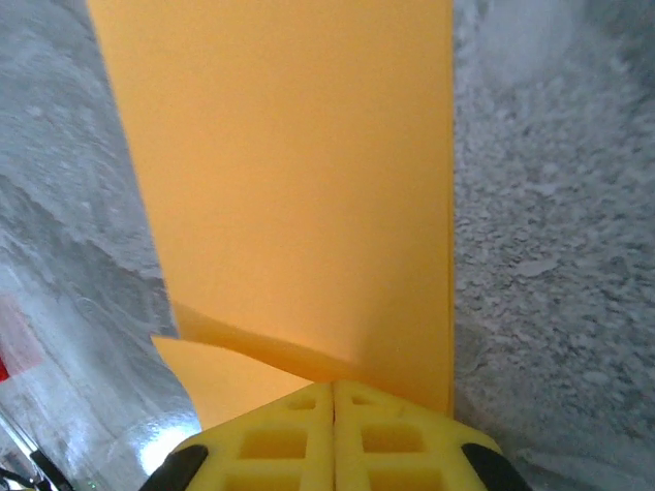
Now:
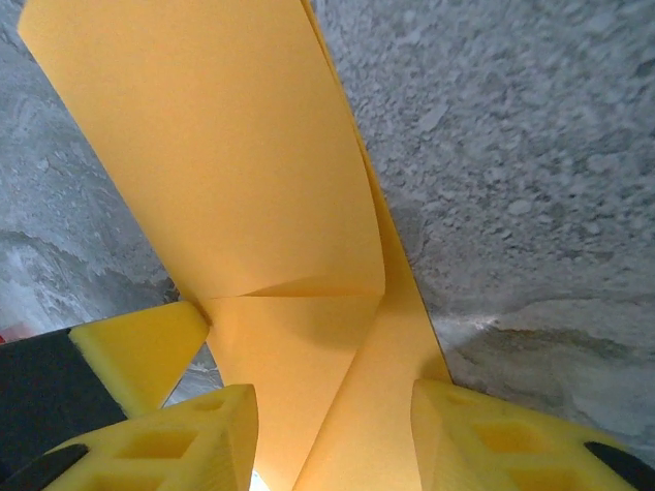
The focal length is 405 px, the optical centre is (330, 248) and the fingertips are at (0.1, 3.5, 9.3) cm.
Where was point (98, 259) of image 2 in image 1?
[80, 228]
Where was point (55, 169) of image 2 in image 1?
[51, 122]
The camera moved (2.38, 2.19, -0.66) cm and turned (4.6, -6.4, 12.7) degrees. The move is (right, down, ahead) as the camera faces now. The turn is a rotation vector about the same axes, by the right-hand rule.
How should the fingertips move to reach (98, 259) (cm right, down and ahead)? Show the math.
Match in image 1: (80, 228)
Lens distortion: small
With the camera's turn undone = (80, 228) rotated by (-4.6, 6.4, -12.7) degrees = (143, 308)
Disparity in y = 308 - 259 = 49 px
Pixels from centre = 308 - 248 = 60 px
Depth = (focal length · move down - pixels from centre · move ahead) / disparity = (405 · 2.19 - 60 · (-0.66)) / 49 = (886.95 - (-39.6)) / 49 = 926.55 / 49 = 18.9 cm
Right of the camera ≈ -11.0 cm
Down from the camera ≈ 0.5 cm
Offset = (right, down, depth) - fingertips = (-11.0, 0.5, 18.9) - (0.1, 3.5, 9.3) = (-11.1, -3.0, 9.6) cm
Between the fingers? no
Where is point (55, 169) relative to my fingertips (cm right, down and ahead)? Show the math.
Match in image 1: (51, 122)
Lens distortion: small
With the camera's turn undone = (51, 122) rotated by (-4.6, 6.4, -12.7) degrees = (101, 218)
Disparity in y = 218 - 169 = 49 px
Pixels from centre = 218 - 248 = -30 px
Depth = (focal length · move down - pixels from centre · move ahead) / disparity = (405 · 2.19 - (-30) · (-0.66)) / 49 = (886.95 - 19.8) / 49 = 867.15 / 49 = 17.7 cm
Right of the camera ≈ -12.2 cm
Down from the camera ≈ -3.5 cm
Offset = (right, down, depth) - fingertips = (-12.2, -3.5, 17.7) - (0.1, 3.5, 9.3) = (-12.3, -7.0, 8.4) cm
Between the fingers? no
